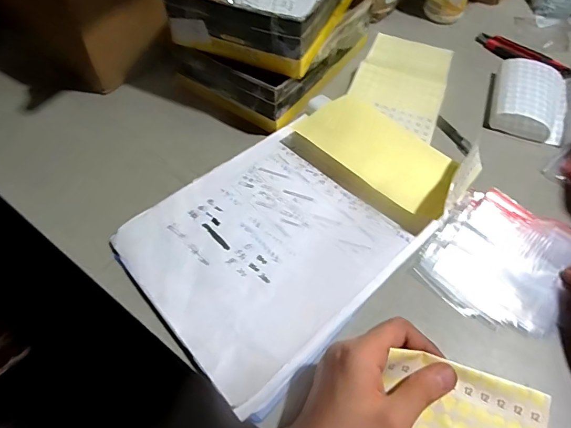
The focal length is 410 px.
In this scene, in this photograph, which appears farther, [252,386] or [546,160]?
[546,160]

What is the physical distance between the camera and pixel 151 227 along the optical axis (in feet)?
1.402

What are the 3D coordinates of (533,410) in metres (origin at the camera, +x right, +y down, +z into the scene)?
(0.179, 0.140, 0.302)

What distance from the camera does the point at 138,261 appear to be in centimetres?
40.7

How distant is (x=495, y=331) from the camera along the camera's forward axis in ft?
1.246

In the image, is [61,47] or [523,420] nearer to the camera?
[523,420]

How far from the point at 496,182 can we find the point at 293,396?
1.083ft

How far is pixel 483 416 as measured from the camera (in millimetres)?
306

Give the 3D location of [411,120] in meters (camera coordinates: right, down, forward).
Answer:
(0.165, -0.124, 0.520)

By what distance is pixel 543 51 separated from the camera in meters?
0.611

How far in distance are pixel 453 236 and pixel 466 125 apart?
180 mm

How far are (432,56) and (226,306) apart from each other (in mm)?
481

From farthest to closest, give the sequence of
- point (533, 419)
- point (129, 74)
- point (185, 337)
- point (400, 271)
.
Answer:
point (129, 74), point (400, 271), point (185, 337), point (533, 419)

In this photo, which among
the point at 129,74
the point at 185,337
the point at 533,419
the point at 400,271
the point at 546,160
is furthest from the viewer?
the point at 129,74

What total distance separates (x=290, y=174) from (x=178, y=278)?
0.543 ft

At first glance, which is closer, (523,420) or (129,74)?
(523,420)

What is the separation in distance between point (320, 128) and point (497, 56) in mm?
341

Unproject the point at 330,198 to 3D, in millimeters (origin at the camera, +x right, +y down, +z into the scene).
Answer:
(50, -19, 450)

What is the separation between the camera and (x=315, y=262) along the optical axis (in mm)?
410

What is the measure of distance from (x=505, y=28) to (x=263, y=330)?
2.043ft

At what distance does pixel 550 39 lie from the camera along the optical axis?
616 mm

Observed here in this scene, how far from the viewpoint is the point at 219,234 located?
427 millimetres

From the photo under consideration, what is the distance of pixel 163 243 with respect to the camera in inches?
16.44
